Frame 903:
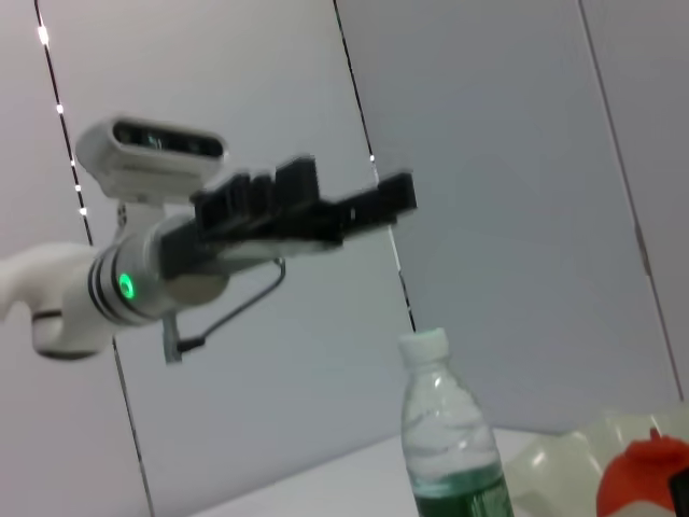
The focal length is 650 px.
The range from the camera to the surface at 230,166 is 893 millimetres.
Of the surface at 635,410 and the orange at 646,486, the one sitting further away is the surface at 635,410.
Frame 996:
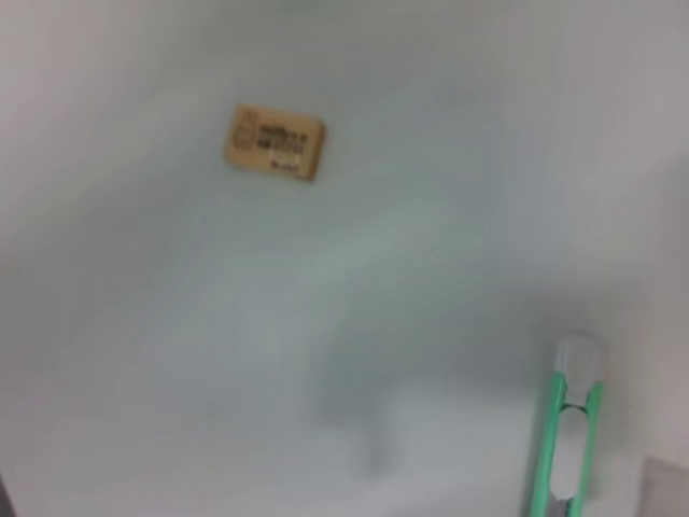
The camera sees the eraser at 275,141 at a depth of 239 millimetres.
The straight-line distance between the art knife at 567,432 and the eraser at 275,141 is 142 millimetres.
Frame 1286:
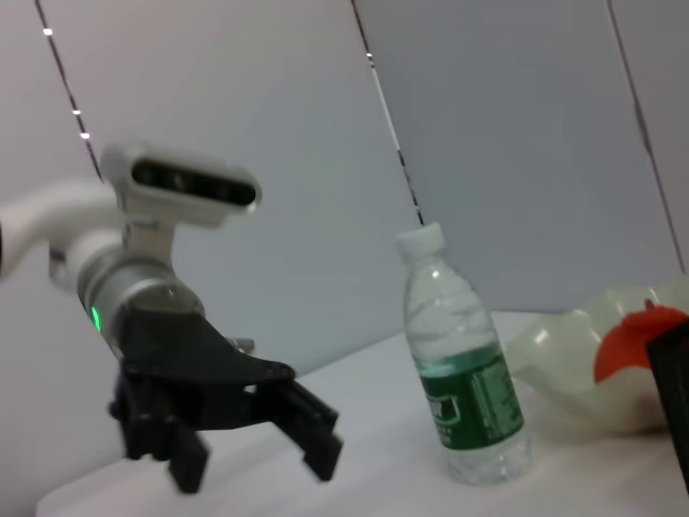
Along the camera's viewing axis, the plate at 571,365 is 553 millimetres out.
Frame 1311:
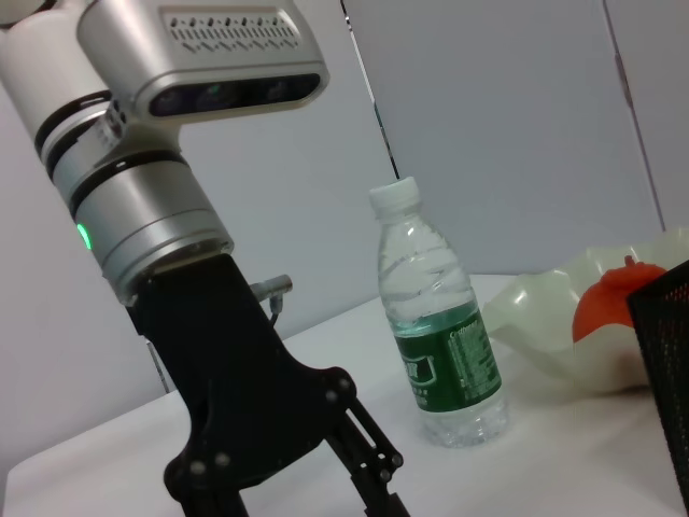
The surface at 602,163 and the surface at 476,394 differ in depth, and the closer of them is the surface at 476,394.
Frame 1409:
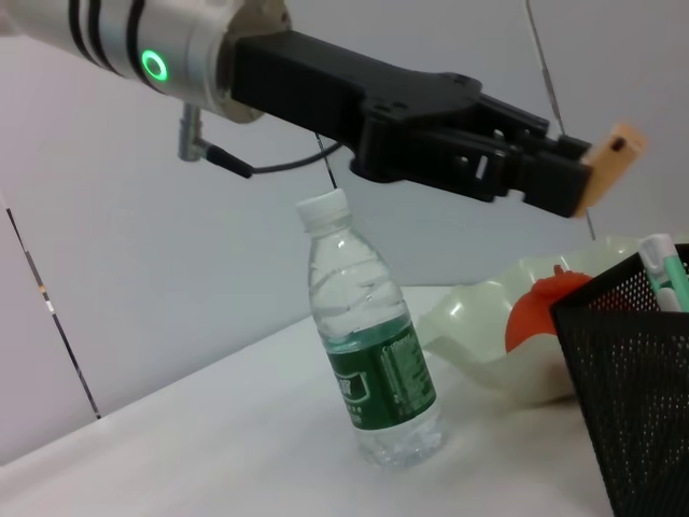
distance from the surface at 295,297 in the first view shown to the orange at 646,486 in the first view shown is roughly 567 millimetres
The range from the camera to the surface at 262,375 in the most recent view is 728 millimetres.
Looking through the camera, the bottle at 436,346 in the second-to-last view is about 420 millimetres away.
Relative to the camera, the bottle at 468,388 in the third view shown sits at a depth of 434 millimetres.
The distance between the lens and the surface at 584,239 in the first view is 677 millimetres.
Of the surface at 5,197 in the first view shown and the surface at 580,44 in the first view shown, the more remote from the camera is the surface at 5,197 in the first view shown.
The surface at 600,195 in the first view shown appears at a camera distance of 648 millimetres.
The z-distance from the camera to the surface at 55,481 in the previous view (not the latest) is 639 millimetres.
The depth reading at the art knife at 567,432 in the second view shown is 214 millimetres.
